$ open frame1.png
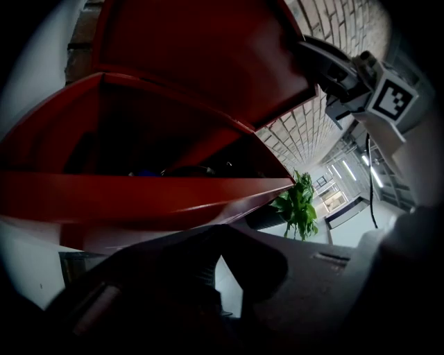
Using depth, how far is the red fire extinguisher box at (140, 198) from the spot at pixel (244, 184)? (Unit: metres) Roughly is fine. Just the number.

0.07

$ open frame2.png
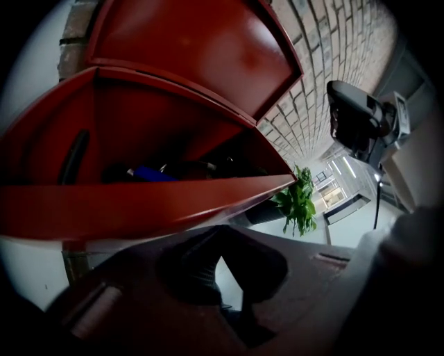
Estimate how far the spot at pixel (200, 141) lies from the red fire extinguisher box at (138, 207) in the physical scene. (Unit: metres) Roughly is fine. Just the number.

0.23

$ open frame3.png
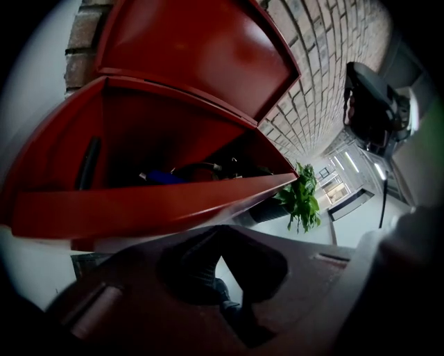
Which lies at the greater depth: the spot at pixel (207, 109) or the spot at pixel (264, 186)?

spot at pixel (207, 109)

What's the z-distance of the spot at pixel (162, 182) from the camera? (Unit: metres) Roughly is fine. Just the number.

0.15

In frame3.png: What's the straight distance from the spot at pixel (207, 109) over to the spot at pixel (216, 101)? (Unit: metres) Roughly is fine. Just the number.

0.02

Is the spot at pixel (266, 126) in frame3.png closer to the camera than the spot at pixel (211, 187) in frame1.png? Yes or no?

No.

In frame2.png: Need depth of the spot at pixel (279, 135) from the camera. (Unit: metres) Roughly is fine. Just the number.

0.49

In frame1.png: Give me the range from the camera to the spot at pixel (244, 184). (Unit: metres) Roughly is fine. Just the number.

0.08

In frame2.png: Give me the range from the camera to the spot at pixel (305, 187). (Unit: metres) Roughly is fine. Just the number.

0.57

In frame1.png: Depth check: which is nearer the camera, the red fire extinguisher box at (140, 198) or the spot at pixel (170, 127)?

red fire extinguisher box at (140, 198)

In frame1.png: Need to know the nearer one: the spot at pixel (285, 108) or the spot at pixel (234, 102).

spot at pixel (234, 102)

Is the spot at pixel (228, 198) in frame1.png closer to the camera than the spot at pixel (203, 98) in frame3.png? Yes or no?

Yes.

